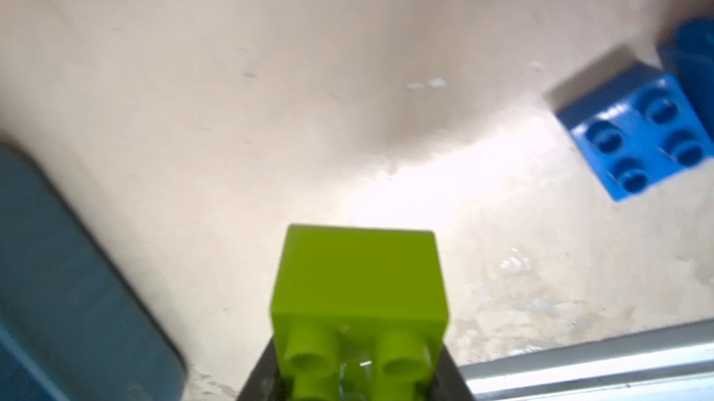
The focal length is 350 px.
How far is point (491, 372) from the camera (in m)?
0.199
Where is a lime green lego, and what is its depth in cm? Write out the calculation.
Pixel: (357, 309)
Edges: (274, 342), (440, 350)
Size in the image = sqrt((440 - 274)^2 + (350 - 342)^2) = 166 px
Real size: about 3.2 cm
Distance from the camera = focal length * real size / size in the image = 350 * 3.2 / 166 = 6.7 cm
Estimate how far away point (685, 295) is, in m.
0.150
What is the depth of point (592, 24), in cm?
12.2
